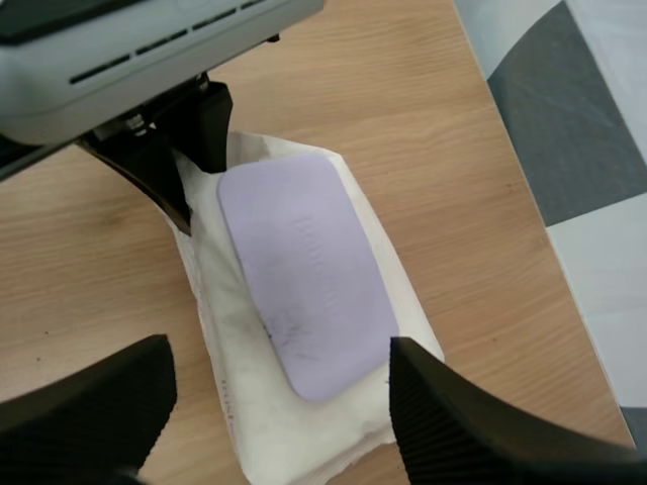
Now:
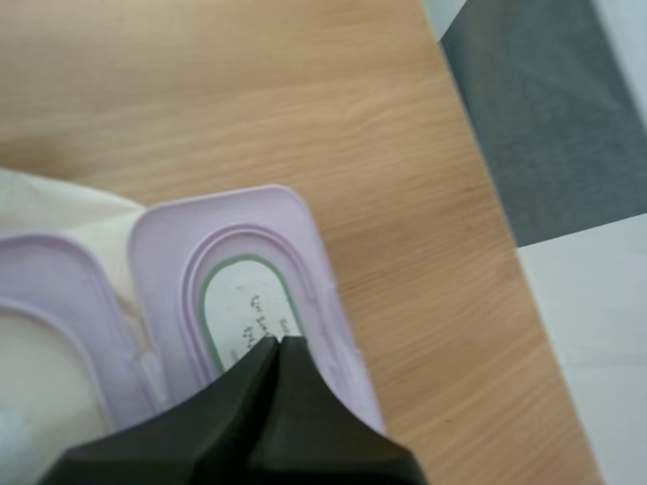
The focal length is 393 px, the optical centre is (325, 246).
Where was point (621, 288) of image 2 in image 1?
[621, 251]
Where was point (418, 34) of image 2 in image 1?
[471, 77]
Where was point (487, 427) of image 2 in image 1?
[523, 349]
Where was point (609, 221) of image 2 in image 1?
[610, 203]
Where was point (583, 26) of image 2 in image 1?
[587, 72]
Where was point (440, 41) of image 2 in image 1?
[487, 82]
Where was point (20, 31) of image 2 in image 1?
[239, 88]
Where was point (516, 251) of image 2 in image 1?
[545, 229]
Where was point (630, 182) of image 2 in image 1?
[623, 175]
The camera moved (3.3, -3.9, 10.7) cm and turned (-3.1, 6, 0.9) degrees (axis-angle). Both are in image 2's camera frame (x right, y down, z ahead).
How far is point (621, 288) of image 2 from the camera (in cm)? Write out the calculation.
In image 1: (621, 251)
Lens distortion: small
Corrected for the turn = (621, 251) rotated by (3.1, -6, -0.9) degrees = (561, 226)
Disparity in y = 226 − 288 = -62 px
Pixels from centre = 226 − 246 = -20 px
Depth = (focal length × move down − pixels from centre × move ahead) / disparity = (393 × (-3.9) − (-20) × 10.7) / (-62) = (-1532.7 − (-214)) / (-62) = -1318.7 / (-62) = 21.3 cm
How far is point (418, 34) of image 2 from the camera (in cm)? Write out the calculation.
In image 1: (471, 77)
Lens distortion: small
Corrected for the turn = (471, 77) rotated by (3.1, -6, -0.9) degrees = (426, 55)
Disparity in y = 55 − 34 = 21 px
Pixels from centre = 55 − 246 = -191 px
Depth = (focal length × move down − pixels from centre × move ahead) / disparity = (393 × (-3.9) − (-191) × 10.7) / 21 = (-1532.7 − (-2043.7)) / 21 = 511 / 21 = 24.3 cm
